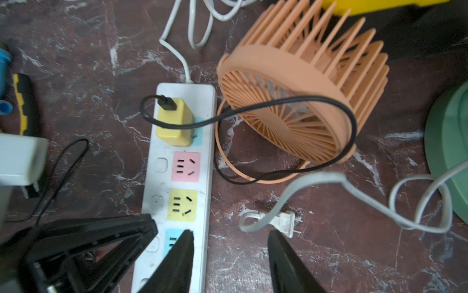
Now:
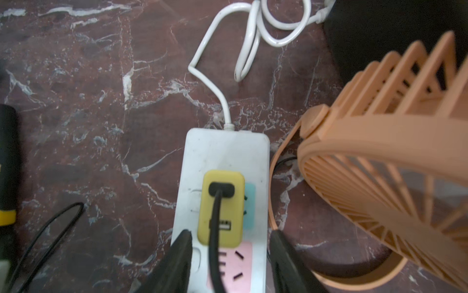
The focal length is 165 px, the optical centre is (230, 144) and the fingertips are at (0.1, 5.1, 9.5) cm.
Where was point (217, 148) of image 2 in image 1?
[178, 95]
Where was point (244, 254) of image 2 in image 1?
[195, 160]
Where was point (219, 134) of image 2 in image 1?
[179, 85]
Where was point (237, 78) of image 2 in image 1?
[192, 45]
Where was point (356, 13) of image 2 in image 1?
out of view
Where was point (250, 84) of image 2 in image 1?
[208, 52]
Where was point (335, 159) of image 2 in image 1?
[232, 75]
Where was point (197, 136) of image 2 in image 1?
[163, 88]
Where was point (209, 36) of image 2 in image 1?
[174, 14]
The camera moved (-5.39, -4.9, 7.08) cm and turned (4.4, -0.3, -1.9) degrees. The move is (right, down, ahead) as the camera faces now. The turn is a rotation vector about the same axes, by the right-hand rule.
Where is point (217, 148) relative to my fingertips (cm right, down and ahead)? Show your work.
Same point in image 1: (178, 95)
Lens distortion: small, but non-square pixels can throw off triangulation
Depth by eye ≈ 15.0 cm
Right of the camera = (x - centre x) * depth / focal length = (217 - 230) * 15.0 / 165 = -1.2 cm
Down from the camera = (y - centre y) * depth / focal length = (148 - 144) * 15.0 / 165 = 0.4 cm
Offset = (right, down, depth) - fingertips = (-1.2, 0.4, 15.0) - (0.1, 5.1, 9.5) = (-1.3, -4.7, 5.5) cm
Between the fingers? no
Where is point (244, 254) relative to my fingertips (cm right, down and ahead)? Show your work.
Same point in image 1: (195, 160)
Lens distortion: small
Without the rotation = (195, 160) rotated by (-4.4, 0.3, 1.9) degrees = (195, 172)
Shift in y = 172 - 254 = -82 px
Pixels from centre = 172 - 144 = 28 px
Depth = (focal length * move down - pixels from centre * move ahead) / shift = (165 * (-4.9) - 28 * 7.08) / (-82) = (-808.5 - 198.24) / (-82) = -1006.74 / (-82) = 12.3 cm
Right of the camera ≈ 1.0 cm
Down from the camera ≈ 7.6 cm
Offset = (right, down, depth) - fingertips = (1.0, 7.6, 12.3) - (0.1, 5.1, 9.5) = (0.9, 2.5, 2.8) cm
Between the fingers? no
